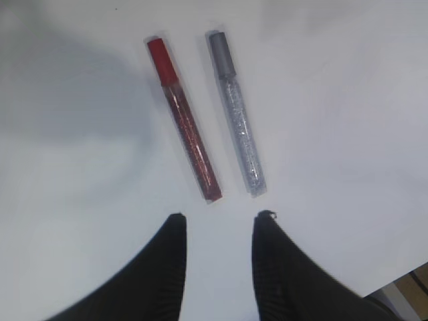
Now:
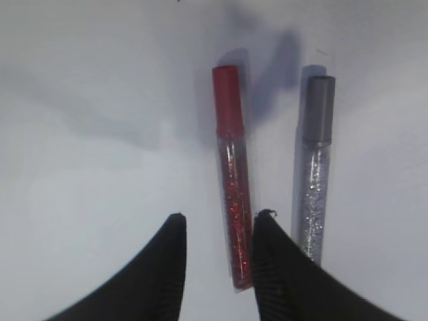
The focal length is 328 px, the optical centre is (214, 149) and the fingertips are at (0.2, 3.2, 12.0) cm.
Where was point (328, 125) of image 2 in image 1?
[229, 63]
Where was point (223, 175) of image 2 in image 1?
[174, 114]
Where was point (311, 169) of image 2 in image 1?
[229, 94]
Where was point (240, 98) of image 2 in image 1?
[170, 58]
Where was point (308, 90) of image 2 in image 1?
[211, 45]
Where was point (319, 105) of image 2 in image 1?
[220, 51]
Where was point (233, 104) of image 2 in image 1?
[166, 61]
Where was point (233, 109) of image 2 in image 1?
[166, 64]
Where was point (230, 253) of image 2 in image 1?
[195, 171]
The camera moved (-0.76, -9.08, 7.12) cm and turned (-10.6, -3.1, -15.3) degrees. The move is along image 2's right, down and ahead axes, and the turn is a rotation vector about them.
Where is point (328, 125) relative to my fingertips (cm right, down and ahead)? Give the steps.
In image 1: (229, 63)
Lens distortion: small
Corrected for the turn = (229, 63) rotated by (10.6, 3.1, 15.3) degrees = (281, 4)
Disparity in y = 4 - 125 = -121 px
Pixels from centre = 4 - 149 = -145 px
Depth = (focal length * move down - pixels from centre * move ahead) / disparity = (328 * (-9.08) - (-145) * 7.12) / (-121) = (-2978.24 - (-1032.4)) / (-121) = -1945.84 / (-121) = 16.1 cm
Right of the camera = (x - centre x) * depth / focal length = (328 - 214) * 16.1 / 328 = 5.6 cm
Down from the camera = (y - centre y) * depth / focal length = (125 - 149) * 16.1 / 328 = -1.2 cm
From the fingertips = (right, down, depth) - fingertips = (5.6, -1.2, 16.1) - (0.2, 3.2, 12.0) = (5.4, -4.4, 4.1) cm
If I closed now, would that point be between the fingertips? no
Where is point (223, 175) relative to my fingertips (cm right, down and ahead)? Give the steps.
In image 1: (174, 114)
Lens distortion: small
Corrected for the turn = (174, 114) rotated by (10.6, 3.1, 15.3) degrees = (210, 44)
Disparity in y = 44 - 175 = -131 px
Pixels from centre = 44 - 149 = -105 px
Depth = (focal length * move down - pixels from centre * move ahead) / disparity = (328 * (-9.08) - (-105) * 7.12) / (-131) = (-2978.24 - (-747.6)) / (-131) = -2230.64 / (-131) = 17.0 cm
Right of the camera = (x - centre x) * depth / focal length = (223 - 214) * 17.0 / 328 = 0.5 cm
Down from the camera = (y - centre y) * depth / focal length = (175 - 149) * 17.0 / 328 = 1.3 cm
From the fingertips = (right, down, depth) - fingertips = (0.5, 1.3, 17.0) - (0.2, 3.2, 12.0) = (0.3, -1.9, 5.0) cm
If I closed now, would that point be between the fingertips? no
